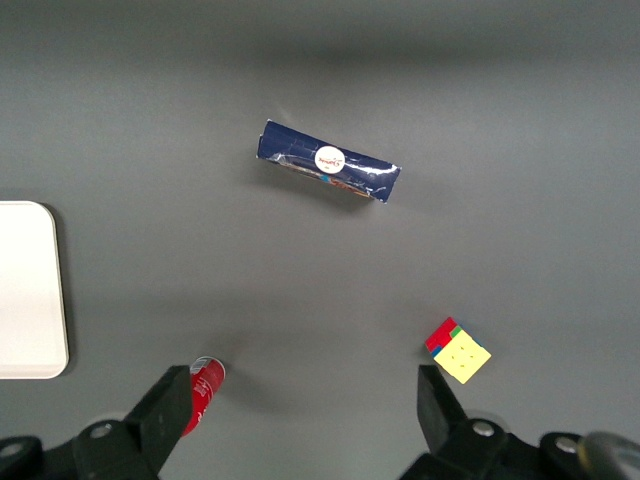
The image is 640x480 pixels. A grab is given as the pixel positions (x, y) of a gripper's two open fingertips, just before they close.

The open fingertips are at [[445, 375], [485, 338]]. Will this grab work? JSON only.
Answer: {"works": true}

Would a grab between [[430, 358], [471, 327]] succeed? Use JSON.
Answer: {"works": true}

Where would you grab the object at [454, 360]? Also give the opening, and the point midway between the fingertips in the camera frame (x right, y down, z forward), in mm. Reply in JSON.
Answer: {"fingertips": [[440, 370], [473, 329]], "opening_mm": 76, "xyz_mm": [190, 157, 550]}

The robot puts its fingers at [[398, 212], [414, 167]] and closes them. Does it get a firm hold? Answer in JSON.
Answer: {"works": false, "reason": "misses"}

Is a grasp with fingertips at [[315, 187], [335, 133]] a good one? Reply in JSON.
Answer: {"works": true}

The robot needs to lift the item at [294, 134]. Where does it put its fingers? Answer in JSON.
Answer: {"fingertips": [[320, 184], [336, 138]]}

